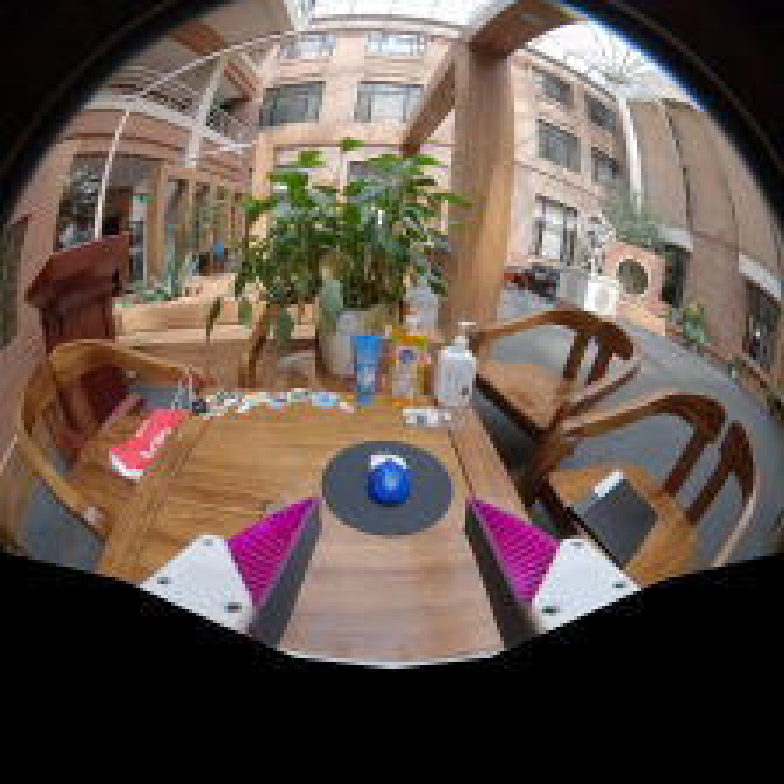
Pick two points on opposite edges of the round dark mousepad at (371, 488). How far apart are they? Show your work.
Actual size: about 20.5 cm
Opposite edges: (323, 488), (449, 488)
Apparent size = 449 - 323 = 126 px
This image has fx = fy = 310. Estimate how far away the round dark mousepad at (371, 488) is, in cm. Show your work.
Distance from the camera = focal length * actual size / apparent size = 310 * 20.5 / 126 = 50.4 cm
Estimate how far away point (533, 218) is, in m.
5.226
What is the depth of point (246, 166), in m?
5.553
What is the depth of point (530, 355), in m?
2.703
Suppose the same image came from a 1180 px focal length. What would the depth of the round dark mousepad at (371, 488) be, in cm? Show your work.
Distance from the camera = focal length * actual size / apparent size = 1180 * 20.5 / 126 = 192.0 cm
